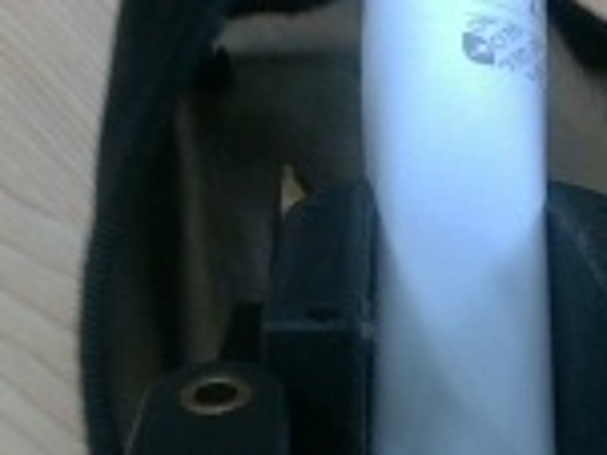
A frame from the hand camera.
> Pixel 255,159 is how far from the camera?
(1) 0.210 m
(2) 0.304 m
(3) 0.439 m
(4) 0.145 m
(1) 0.210 m
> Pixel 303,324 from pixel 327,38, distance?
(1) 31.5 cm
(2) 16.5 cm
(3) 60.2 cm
(2) 16.5 cm
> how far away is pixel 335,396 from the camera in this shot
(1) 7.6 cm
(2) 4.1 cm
(1) 7.6 cm
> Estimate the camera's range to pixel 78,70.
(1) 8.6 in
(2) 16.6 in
(1) 8.6 in
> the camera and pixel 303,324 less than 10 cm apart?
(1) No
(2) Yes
(2) Yes
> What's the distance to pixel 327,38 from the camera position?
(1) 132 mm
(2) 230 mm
(2) 230 mm
